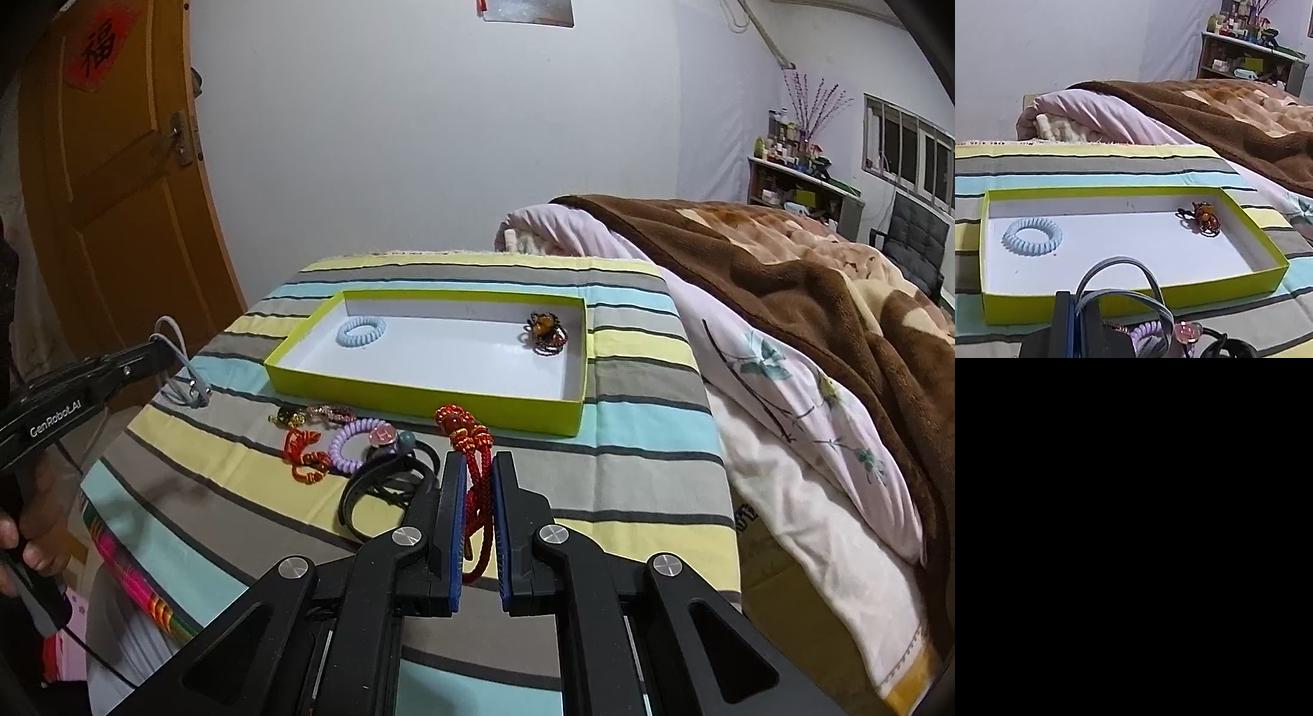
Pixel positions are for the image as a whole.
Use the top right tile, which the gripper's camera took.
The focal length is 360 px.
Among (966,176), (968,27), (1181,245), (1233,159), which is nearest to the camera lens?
(1181,245)

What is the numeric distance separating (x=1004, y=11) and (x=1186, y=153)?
110.9cm

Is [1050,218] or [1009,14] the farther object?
[1009,14]

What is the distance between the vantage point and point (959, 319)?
231 mm

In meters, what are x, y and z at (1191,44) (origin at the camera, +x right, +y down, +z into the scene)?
(0.436, -0.967, 2.422)

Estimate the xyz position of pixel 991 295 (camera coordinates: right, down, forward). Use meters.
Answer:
(-0.097, 0.081, 0.222)

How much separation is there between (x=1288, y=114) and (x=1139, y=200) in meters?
1.068

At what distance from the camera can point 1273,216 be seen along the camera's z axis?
466 mm

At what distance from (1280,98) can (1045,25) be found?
1158 mm

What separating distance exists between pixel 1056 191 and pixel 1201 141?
0.507 meters

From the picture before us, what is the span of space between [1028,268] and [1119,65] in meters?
1.784

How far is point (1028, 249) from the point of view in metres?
0.312

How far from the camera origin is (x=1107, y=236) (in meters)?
0.362

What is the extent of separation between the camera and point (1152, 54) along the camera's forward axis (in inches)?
83.43

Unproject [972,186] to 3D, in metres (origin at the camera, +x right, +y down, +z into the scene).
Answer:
(-0.196, 0.008, 0.402)

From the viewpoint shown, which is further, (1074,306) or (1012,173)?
(1012,173)

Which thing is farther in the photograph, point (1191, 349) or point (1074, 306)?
point (1191, 349)

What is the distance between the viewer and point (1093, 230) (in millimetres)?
366

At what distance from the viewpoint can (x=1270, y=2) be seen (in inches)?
96.61

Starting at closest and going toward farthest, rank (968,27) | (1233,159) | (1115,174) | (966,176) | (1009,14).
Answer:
1. (966,176)
2. (1115,174)
3. (1233,159)
4. (968,27)
5. (1009,14)

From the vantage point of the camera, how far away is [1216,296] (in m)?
0.298

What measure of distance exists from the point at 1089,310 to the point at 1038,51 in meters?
1.565

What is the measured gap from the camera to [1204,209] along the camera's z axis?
1.315ft
